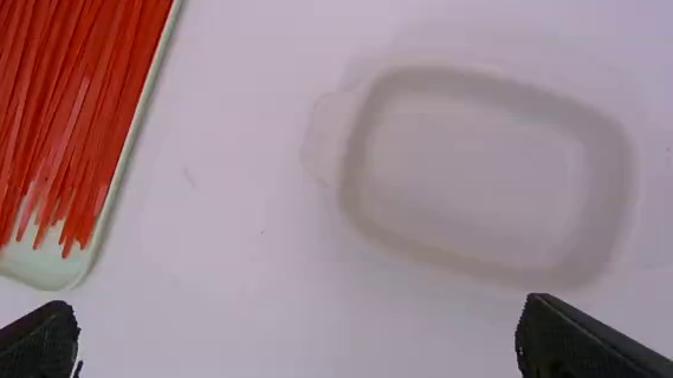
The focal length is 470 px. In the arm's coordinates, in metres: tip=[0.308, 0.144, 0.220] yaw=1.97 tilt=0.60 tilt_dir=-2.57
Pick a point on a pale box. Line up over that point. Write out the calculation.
Pale box: at (484, 173)
Where the gripper would land: (341, 247)
Offset right in the image ≈ 0.105 m
Offset up in the image ≈ 0.053 m
Image right, in the arm's axes = (cos(yaw), sin(yaw)) = (cos(1.97), sin(1.97)) = (-0.389, 0.921)
Image up, in the arm's axes = (-sin(yaw), cos(yaw)) = (-0.921, -0.389)
Move = offset right × image right + offset up × image up = 0.105 × (-0.389, 0.921) + 0.053 × (-0.921, -0.389) = (-0.090, 0.076) m
Goal = tip + move = (0.308, 0.144) + (-0.090, 0.076) = (0.218, 0.220) m
Distance to move = √((-0.090)² + 0.076²) = 0.118 m
Lined up already (within 0.02 m)? 0.118 ≥ 0.02, so no
